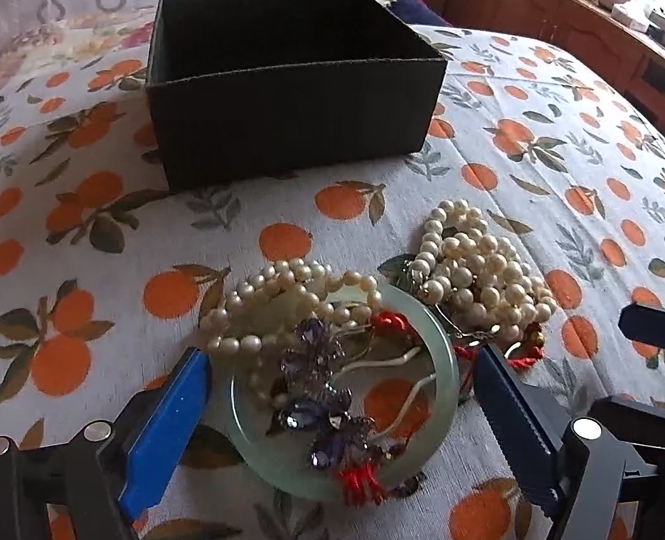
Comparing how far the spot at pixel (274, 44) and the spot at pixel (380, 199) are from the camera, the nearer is the spot at pixel (380, 199).
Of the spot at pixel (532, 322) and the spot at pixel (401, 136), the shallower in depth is the spot at pixel (532, 322).
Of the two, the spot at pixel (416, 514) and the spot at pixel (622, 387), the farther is the spot at pixel (622, 387).
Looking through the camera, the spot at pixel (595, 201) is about 7.6 inches away.
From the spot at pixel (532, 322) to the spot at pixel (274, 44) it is 8.7 inches.
